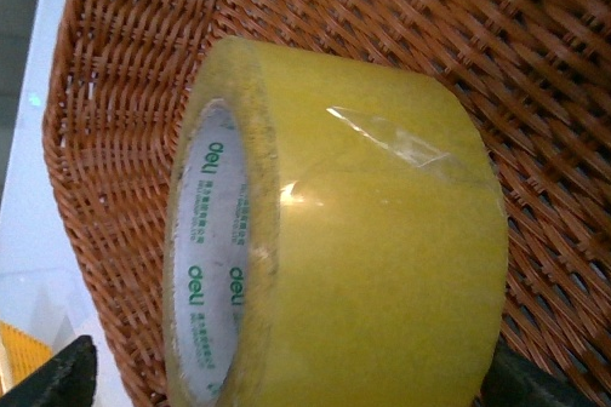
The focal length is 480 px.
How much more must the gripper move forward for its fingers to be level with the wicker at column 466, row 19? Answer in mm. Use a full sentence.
For the fingertips to be even with the wicker at column 466, row 19, the arm must advance 69 mm.
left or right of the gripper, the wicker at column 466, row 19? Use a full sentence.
The wicker at column 466, row 19 is positioned to the gripper's right.
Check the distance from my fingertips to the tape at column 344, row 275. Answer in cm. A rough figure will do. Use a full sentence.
The gap between the jaw tips and the tape at column 344, row 275 is about 3 cm.
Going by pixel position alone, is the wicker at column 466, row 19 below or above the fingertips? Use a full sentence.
The wicker at column 466, row 19 appears above the fingertips in the frame.
